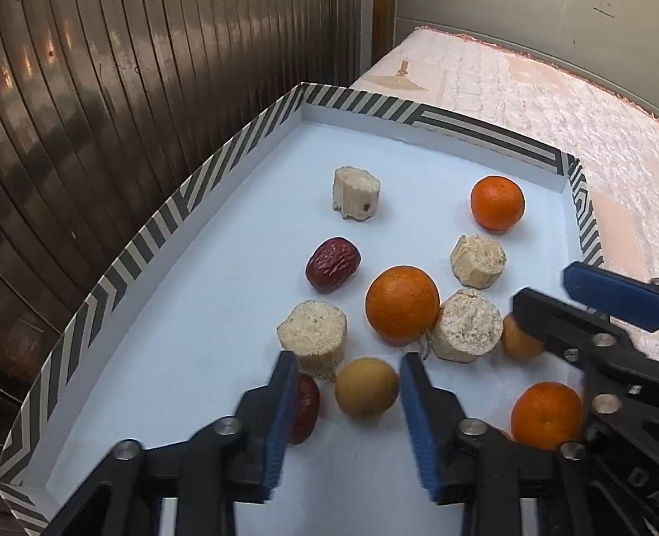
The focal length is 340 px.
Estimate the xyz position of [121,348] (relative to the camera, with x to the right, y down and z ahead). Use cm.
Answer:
(-10.9, 4.0, 15.2)

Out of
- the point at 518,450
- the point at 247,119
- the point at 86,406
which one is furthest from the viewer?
the point at 247,119

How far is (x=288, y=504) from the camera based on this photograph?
0.368 ft

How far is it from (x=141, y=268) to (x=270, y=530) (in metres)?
0.136

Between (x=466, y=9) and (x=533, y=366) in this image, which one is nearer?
(x=533, y=366)

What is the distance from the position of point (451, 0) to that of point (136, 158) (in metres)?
0.722

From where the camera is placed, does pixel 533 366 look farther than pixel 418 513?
Yes

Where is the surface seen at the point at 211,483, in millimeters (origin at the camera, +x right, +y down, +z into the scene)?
(-25, 44, 59)

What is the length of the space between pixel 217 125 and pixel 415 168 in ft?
0.838

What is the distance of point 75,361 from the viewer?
12.5 centimetres

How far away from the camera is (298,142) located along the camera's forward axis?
0.252 meters

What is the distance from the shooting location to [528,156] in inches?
8.41

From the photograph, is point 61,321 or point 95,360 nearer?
point 95,360

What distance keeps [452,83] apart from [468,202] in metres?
0.223

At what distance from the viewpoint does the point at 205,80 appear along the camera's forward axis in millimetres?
317

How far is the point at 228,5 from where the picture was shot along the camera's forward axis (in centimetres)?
28.9

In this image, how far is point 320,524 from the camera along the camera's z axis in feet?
0.350

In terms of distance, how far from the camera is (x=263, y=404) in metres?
0.090

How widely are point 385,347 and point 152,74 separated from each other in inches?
11.83

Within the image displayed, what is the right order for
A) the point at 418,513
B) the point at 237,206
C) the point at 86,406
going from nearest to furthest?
1. the point at 418,513
2. the point at 86,406
3. the point at 237,206

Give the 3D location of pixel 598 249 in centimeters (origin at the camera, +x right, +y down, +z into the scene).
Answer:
(14.2, -1.1, 14.2)

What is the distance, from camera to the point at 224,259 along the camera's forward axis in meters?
0.185

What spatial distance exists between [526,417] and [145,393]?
167mm
